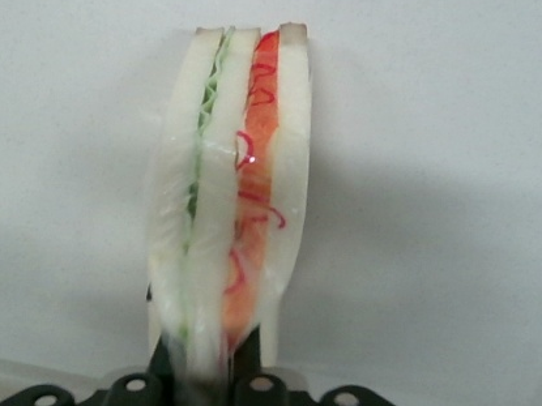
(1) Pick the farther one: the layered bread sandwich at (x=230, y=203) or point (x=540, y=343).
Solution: Point (x=540, y=343).
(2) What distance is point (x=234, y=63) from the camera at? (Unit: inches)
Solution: 7.6 in.
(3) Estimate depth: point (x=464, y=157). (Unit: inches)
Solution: 9.0 in.
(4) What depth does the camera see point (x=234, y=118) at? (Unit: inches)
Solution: 6.8 in.
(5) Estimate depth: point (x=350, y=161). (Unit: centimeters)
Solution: 22.8 cm.
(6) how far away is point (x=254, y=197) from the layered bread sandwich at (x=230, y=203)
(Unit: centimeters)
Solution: 0.8 cm.
